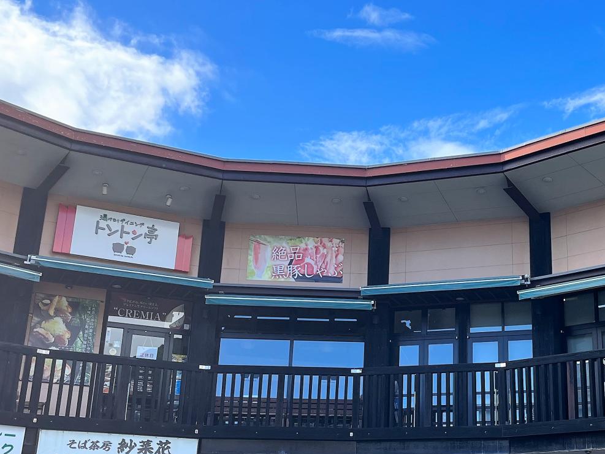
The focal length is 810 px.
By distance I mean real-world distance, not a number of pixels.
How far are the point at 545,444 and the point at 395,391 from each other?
277 centimetres

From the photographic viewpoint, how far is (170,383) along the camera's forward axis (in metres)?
14.1

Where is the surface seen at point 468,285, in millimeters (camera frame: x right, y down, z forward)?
(3012, 1051, 14502)

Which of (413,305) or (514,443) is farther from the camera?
(413,305)

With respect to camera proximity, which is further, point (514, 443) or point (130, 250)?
point (130, 250)

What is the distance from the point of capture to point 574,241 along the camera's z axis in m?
14.8

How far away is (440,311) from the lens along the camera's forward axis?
15.7 m

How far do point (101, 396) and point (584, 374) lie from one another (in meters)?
7.90

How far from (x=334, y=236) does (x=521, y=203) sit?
382cm

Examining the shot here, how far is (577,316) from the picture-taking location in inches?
573

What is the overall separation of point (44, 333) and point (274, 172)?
204 inches

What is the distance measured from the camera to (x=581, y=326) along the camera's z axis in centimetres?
1444

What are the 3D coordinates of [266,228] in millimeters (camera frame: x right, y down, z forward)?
(-715, 49, 16567)

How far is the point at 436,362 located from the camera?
15.4 m

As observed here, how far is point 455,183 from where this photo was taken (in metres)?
14.6

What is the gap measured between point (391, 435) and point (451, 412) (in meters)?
1.08

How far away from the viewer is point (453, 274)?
15.7 m

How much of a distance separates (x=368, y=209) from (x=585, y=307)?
4.48 metres

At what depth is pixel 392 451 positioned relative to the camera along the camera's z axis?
1350cm

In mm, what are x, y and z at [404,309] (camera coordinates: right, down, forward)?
(2027, 1636, 15898)
